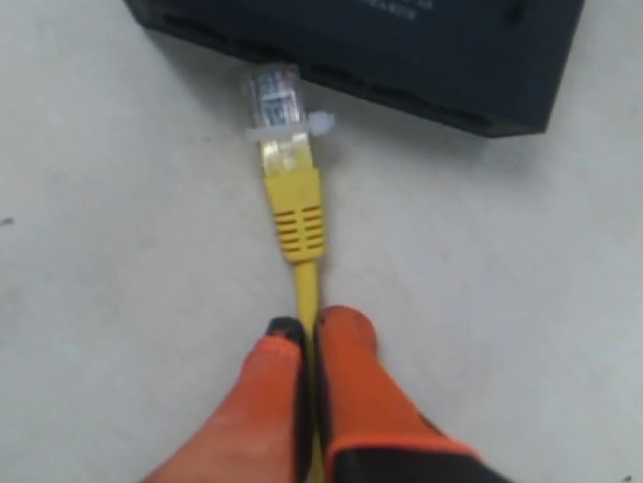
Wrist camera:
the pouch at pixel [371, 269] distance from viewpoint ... not visible
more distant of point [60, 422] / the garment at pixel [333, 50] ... not in view
